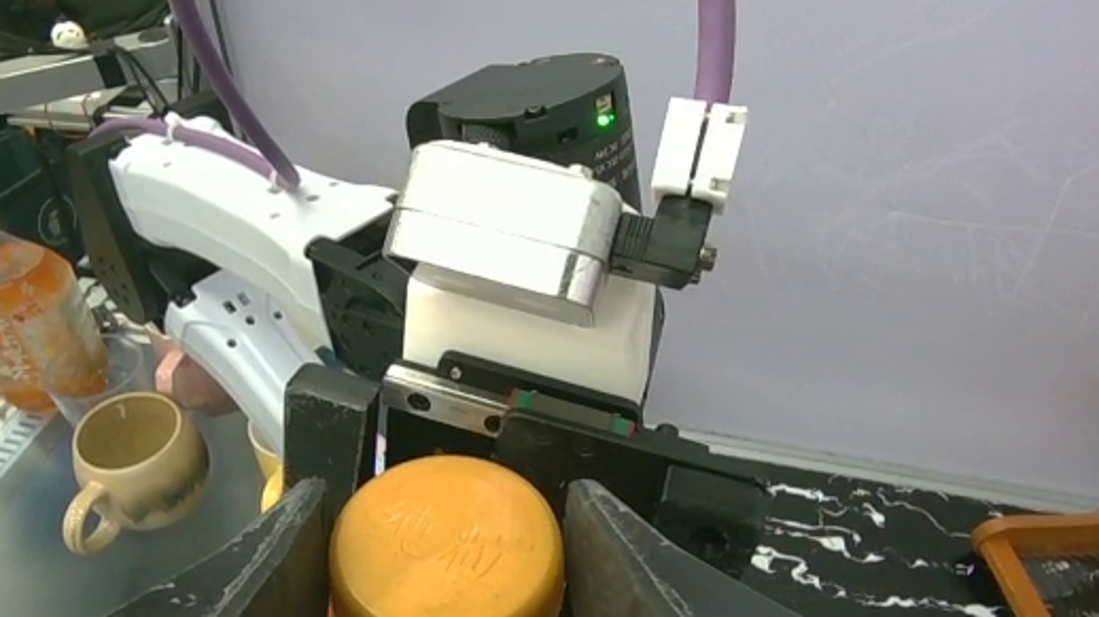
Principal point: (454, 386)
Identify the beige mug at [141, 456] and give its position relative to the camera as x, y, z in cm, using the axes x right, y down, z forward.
(-25.4, 5.7, 67.3)

